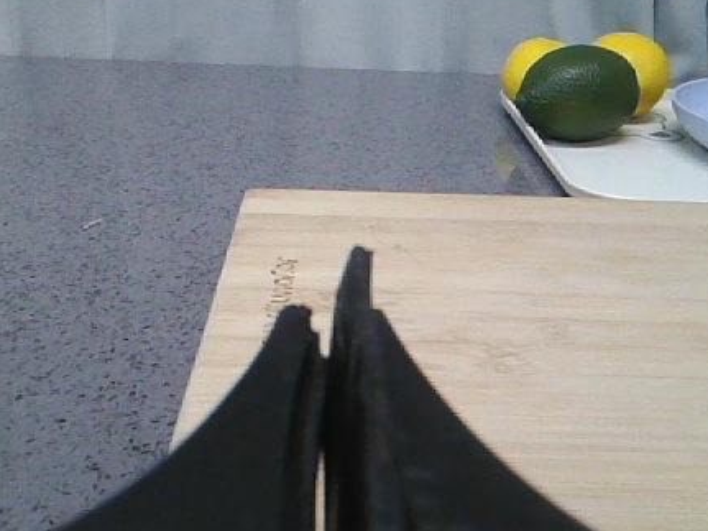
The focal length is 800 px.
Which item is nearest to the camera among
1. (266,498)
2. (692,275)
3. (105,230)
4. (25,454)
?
(266,498)

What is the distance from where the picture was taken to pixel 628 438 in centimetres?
25.4

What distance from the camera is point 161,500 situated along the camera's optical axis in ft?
0.226

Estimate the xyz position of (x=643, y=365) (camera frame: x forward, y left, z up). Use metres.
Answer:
(0.291, -0.101, -0.035)

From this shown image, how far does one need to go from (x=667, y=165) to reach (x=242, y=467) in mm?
513

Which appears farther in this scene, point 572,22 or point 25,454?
point 572,22

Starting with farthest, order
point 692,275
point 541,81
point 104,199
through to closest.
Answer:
1. point 541,81
2. point 104,199
3. point 692,275

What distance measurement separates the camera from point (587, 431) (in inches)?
10.09

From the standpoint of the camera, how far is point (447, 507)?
0.233ft

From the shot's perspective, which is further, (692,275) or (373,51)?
(373,51)

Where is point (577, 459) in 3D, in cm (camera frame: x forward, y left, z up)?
(24.4, -6.5, -5.6)

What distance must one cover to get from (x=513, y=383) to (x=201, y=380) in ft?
0.339

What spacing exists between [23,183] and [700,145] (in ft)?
1.485

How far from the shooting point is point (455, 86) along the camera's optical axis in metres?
0.730

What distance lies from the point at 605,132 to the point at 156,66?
41.9cm

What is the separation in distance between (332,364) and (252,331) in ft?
0.557

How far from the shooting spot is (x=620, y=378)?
0.283 m

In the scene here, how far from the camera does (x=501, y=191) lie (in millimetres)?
478

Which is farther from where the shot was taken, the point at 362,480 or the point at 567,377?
the point at 567,377

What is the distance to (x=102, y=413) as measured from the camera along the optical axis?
0.273m

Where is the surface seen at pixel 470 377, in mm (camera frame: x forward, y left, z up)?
(278, -39, -37)

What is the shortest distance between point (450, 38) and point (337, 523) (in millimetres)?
718

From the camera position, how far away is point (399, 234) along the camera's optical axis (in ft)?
1.255
